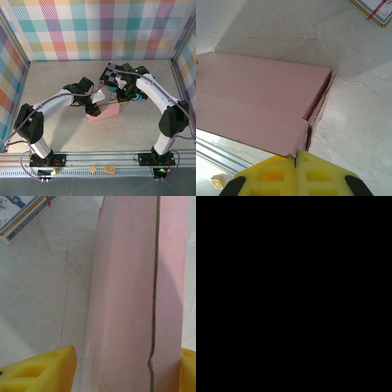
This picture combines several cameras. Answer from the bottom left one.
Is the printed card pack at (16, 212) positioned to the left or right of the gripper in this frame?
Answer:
left
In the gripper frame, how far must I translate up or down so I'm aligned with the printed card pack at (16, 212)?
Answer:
up 7.6cm
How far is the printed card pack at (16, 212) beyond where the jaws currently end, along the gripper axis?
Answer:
12.6cm
